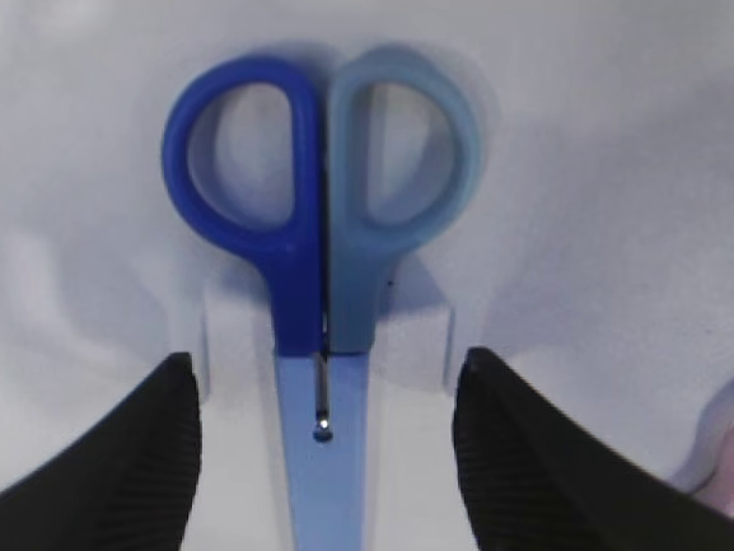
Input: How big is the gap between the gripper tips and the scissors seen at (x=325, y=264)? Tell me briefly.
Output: It measures 22 millimeters.
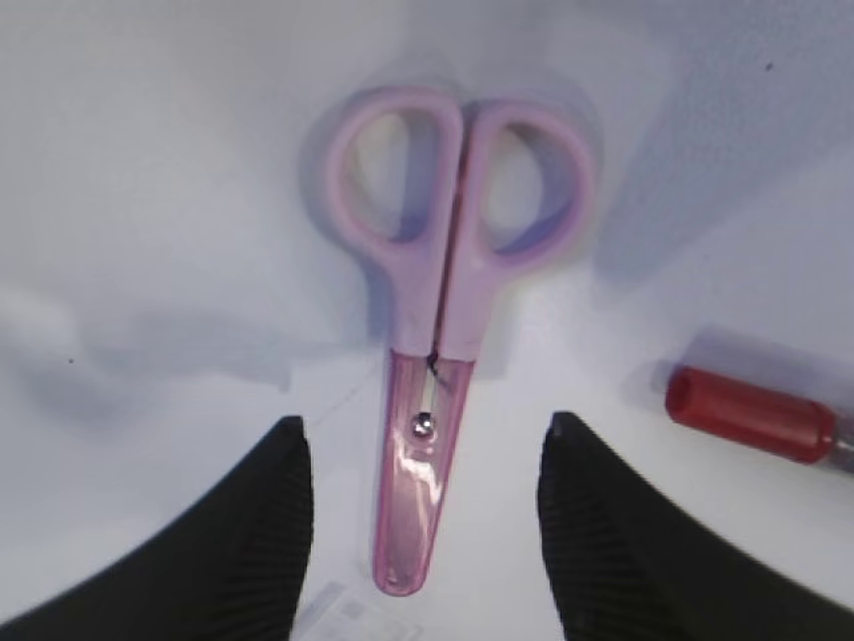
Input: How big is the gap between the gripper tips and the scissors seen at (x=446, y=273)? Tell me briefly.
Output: It measures 33 millimeters.
